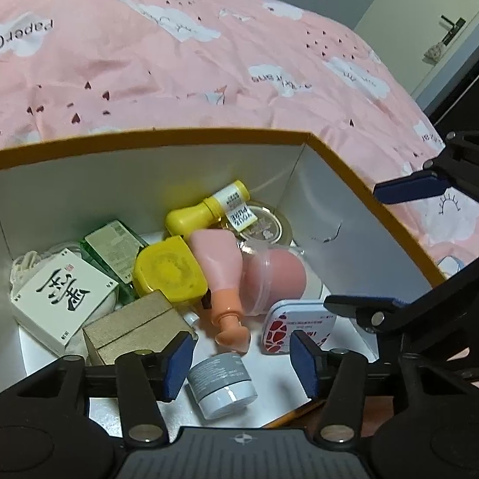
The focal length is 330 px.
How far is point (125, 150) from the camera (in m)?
0.224
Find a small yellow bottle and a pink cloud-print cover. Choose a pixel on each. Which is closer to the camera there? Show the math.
Small yellow bottle: at (186, 220), depth ≈ 28.5 cm
Pink cloud-print cover: at (12, 56), depth ≈ 32.4 cm
Comparison: 28.5 < 32.4
Answer: small yellow bottle
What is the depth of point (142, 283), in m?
0.217
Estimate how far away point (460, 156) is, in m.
0.158
